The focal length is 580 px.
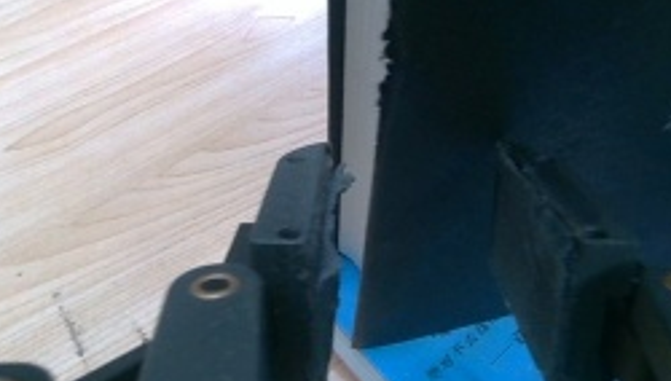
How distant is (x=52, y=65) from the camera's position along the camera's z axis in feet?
0.98

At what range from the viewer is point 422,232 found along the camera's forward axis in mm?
130

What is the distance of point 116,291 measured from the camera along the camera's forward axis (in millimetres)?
234

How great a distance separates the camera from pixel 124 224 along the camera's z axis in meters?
0.25

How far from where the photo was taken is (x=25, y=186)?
0.854 feet

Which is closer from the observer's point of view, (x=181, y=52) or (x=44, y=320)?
(x=44, y=320)

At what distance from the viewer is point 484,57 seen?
8.8 centimetres

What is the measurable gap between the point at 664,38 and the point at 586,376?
7.0 centimetres

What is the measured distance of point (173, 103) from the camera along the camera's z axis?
11.30 inches

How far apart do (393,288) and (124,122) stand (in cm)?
17.8

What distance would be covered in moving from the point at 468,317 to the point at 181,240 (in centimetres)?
12.4

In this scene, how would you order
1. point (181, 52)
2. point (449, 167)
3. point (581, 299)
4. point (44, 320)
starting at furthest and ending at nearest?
1. point (181, 52)
2. point (44, 320)
3. point (449, 167)
4. point (581, 299)

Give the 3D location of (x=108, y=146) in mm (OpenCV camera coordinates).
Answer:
(-105, -21, 273)

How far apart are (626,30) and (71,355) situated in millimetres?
211

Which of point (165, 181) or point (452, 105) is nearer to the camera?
point (452, 105)

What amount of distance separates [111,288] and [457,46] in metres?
0.20

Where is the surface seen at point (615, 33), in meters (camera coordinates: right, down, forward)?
(0.053, -0.030, 0.107)

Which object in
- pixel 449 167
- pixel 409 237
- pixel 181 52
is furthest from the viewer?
pixel 181 52

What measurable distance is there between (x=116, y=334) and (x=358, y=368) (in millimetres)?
94

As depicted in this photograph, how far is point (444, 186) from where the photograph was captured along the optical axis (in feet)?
0.37

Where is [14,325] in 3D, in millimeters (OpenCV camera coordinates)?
(-121, 51, 227)

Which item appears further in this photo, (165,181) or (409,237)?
(165,181)

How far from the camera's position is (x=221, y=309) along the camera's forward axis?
0.07m
